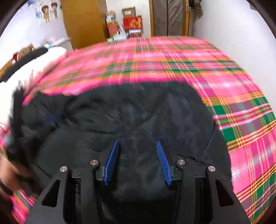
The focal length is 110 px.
- How far is the spot at pixel (x=142, y=51) from me, looking through this camera? Use centimeters.
- I'd say 51.2 centimeters.
- Need depth of the spot at pixel (x=215, y=85) from the camera. Use centimeters.
- Roughly 28.0 centimeters from the viewpoint.
- What's the camera depth reading for the spot at pixel (x=206, y=92)? Use centimeters.
- Depth: 26.9 centimeters.
- How far is the spot at pixel (x=142, y=51) away from the spot at pixel (x=206, y=92)? Use centimeters.
- I get 42.0 centimeters.
- Range to the spot at pixel (x=199, y=76)? Use centimeters.
- Around 32.0 centimeters.
